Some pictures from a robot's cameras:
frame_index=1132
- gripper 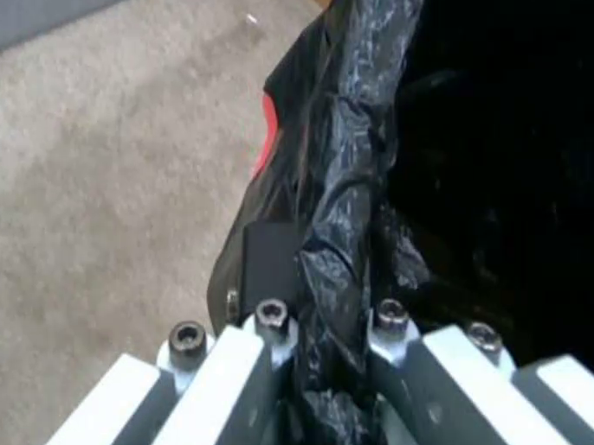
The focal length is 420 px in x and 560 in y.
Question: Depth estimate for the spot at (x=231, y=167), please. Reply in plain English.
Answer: 0.589 m, roughly.

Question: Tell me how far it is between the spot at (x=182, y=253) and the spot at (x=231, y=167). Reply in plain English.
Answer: Best guess: 0.140 m.

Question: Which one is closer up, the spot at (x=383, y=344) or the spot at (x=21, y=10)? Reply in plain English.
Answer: Closer: the spot at (x=383, y=344)

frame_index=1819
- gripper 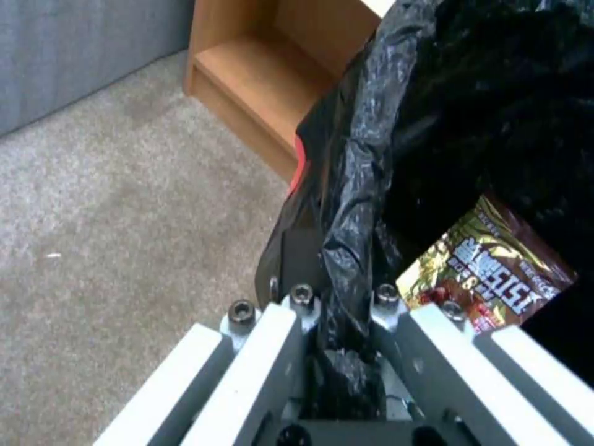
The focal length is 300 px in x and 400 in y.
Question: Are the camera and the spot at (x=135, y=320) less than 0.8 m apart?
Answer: Yes.

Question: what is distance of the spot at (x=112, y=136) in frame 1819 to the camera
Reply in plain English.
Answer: It's 0.472 m away.

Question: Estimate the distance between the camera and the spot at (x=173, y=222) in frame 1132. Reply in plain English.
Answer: I'd estimate 0.503 m.

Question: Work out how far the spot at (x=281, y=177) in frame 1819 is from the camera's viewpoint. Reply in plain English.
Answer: Estimated at 0.583 m.

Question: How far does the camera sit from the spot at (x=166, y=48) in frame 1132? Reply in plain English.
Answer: It's about 0.648 m away.

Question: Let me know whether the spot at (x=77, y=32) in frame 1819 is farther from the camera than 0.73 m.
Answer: No.

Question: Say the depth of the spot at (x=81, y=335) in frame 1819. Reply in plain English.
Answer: Roughly 0.328 m.

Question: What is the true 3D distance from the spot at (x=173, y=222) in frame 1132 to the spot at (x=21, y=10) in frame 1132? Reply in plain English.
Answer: I'd say 0.279 m.

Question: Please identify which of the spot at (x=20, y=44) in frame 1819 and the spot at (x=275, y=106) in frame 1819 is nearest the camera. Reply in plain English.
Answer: The spot at (x=20, y=44) in frame 1819 is nearer.

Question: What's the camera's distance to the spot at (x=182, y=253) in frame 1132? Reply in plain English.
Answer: 0.486 m from the camera.

